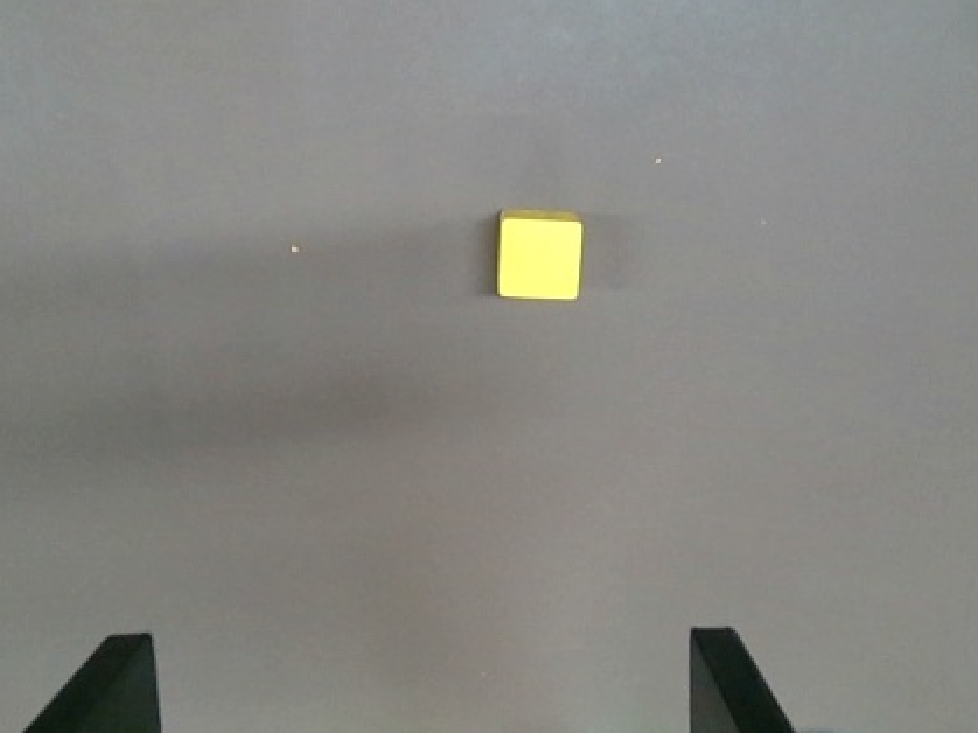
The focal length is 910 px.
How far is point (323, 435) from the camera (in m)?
0.64
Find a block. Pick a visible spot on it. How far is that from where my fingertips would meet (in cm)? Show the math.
Where the fingertips would meet: at (424, 647), depth ≈ 16.4 cm
Block: at (538, 239), depth ≈ 55.4 cm
Ahead = object depth − fingertip depth = 55.4 − 16.4 = 39.0 cm
Right of the fingertips ≈ 4.4 cm
Down from the fingertips ≈ -10.8 cm
Distance = √(ahead² + right² + down²) = √(39.0² + 4.4² + (-10.8)²) = 40.7 cm
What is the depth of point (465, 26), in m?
0.57
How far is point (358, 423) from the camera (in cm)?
63.5
